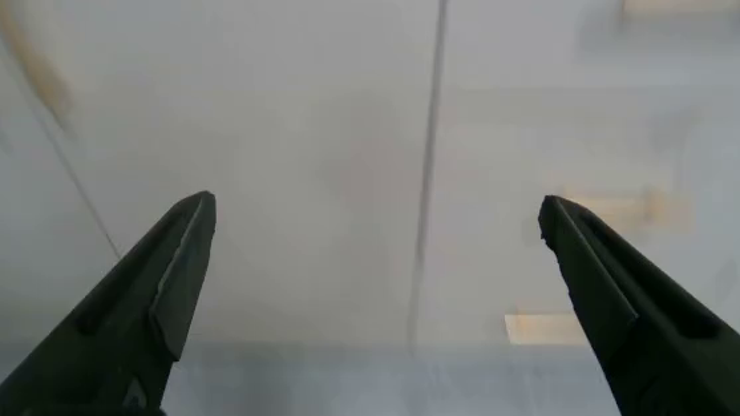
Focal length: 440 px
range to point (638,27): 423 mm
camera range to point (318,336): 791 mm
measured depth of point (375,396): 748 mm
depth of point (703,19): 429 mm
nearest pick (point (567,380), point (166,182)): Point (166,182)
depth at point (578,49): 426 mm
